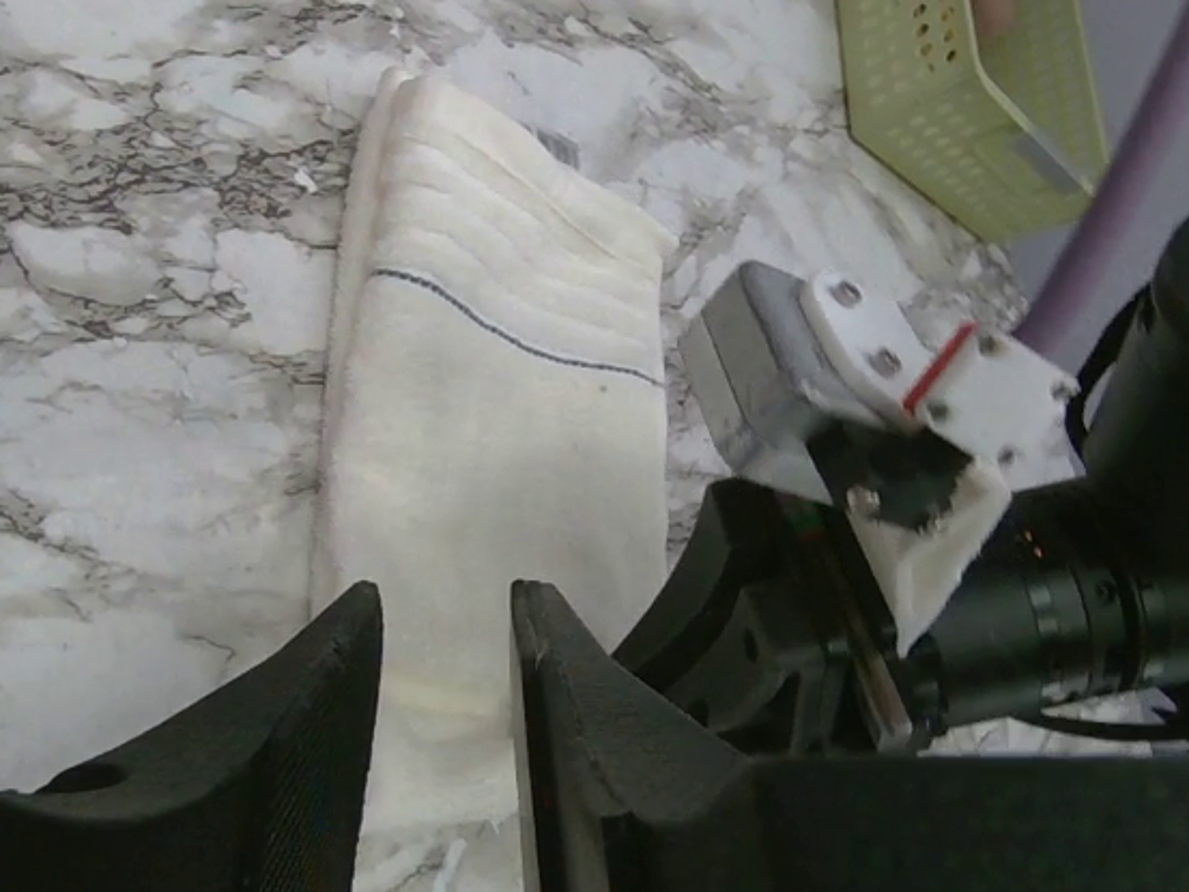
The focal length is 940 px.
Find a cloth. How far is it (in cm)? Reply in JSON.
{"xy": [497, 366], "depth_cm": 32.8}
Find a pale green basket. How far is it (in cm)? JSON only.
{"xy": [979, 117], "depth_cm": 54.7}
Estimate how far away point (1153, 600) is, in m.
0.216
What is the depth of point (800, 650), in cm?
20.1
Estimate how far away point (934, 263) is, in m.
0.630
